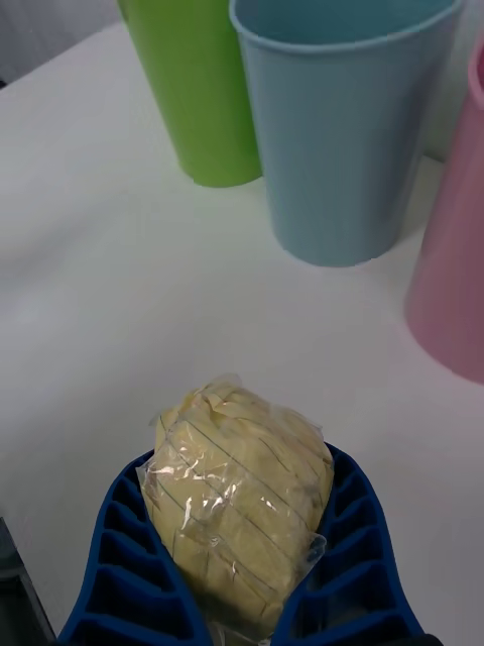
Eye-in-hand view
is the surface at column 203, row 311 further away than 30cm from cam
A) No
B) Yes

B) Yes

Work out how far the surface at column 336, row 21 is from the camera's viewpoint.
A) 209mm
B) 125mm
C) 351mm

C) 351mm

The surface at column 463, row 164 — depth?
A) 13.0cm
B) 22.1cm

B) 22.1cm

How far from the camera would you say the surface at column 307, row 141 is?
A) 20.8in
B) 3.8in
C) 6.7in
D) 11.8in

D) 11.8in

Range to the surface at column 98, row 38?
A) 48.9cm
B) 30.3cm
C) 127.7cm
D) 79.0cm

D) 79.0cm

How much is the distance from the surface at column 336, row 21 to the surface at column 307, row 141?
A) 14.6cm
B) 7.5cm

A) 14.6cm

